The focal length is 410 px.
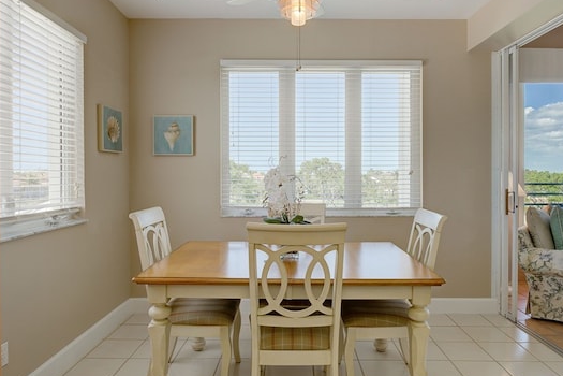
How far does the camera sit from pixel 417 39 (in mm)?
3597

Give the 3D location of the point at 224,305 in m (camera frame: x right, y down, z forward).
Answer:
(-0.32, 0.67, 2.33)

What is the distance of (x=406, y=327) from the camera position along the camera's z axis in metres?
2.08

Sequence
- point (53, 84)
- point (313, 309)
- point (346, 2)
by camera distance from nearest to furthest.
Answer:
point (313, 309) < point (53, 84) < point (346, 2)

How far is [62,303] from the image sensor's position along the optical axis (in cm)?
263

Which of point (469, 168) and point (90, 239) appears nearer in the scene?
point (90, 239)

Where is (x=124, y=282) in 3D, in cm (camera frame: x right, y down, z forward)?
(-136, 82, 362)

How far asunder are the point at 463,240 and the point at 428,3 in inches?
80.5

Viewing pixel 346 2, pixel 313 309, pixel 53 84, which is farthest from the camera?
pixel 346 2

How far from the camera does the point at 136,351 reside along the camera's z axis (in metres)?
2.89

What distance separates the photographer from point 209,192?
3702mm

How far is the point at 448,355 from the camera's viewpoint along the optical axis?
275cm

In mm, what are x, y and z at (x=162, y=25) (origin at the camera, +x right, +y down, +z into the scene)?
(-1048, -1436, 3660)

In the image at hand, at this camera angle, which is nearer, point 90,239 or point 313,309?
point 313,309

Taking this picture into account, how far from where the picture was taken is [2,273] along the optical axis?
206cm

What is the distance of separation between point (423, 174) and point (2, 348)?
10.5 feet

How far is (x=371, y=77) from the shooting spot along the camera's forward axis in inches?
144

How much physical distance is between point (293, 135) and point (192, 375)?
6.87ft

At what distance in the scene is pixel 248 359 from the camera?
273 centimetres

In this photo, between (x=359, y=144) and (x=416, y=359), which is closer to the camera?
(x=416, y=359)

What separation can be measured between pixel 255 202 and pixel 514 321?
2430 millimetres

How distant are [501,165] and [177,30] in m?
3.11

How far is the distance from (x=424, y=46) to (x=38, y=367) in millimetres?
3706
